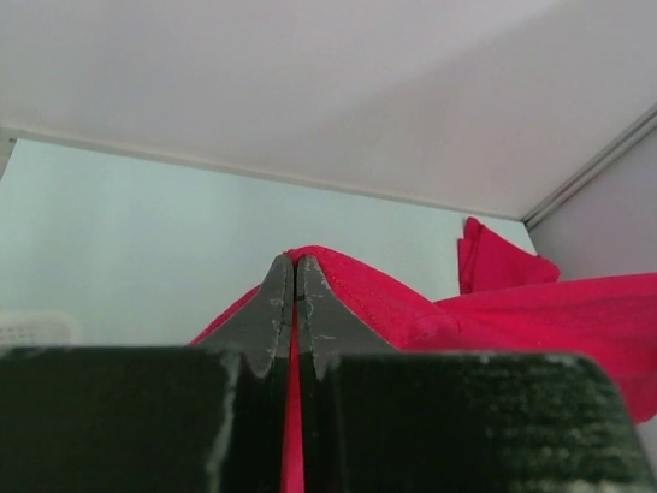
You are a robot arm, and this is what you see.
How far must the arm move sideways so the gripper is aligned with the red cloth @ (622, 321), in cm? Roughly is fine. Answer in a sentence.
Laterally, the red cloth @ (622, 321) lies away from the gripper tips by 16 centimeters right.
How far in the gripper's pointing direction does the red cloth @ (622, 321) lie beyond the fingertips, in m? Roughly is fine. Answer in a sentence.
Along where the gripper points, the separation between its tips and the red cloth @ (622, 321) is 0.02 meters.
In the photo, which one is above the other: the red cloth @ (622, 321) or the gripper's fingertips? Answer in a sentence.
The gripper's fingertips appear above the red cloth @ (622, 321) in the photo.
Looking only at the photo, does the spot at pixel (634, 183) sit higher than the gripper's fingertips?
Yes.
